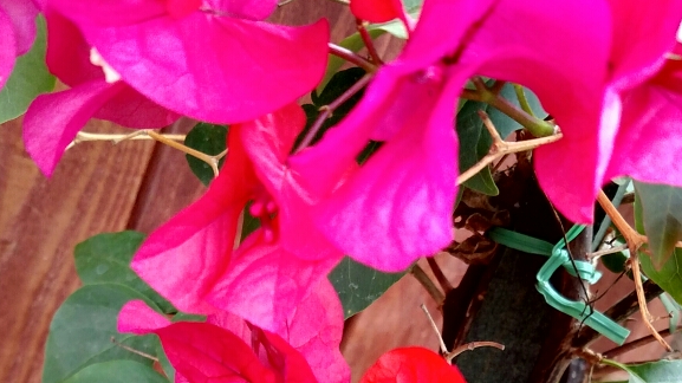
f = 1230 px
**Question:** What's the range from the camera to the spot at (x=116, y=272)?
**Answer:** 30 centimeters

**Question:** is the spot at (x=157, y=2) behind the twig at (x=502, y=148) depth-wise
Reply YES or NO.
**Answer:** NO

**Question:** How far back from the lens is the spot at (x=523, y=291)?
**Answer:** 28 centimeters

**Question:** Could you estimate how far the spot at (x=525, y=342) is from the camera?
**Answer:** 28 centimeters

